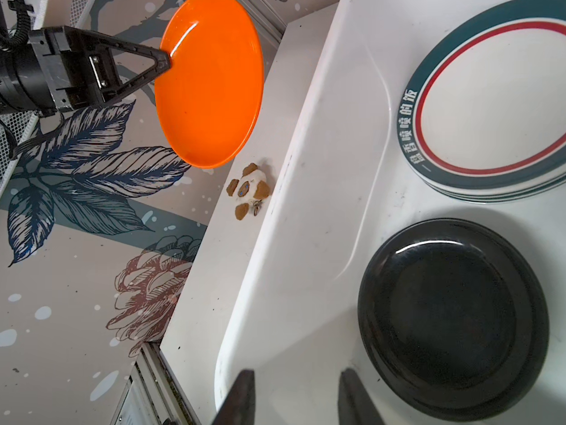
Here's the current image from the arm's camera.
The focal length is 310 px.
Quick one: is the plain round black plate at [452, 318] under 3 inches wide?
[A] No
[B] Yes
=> A
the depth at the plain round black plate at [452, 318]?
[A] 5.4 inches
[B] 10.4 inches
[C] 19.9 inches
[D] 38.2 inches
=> B
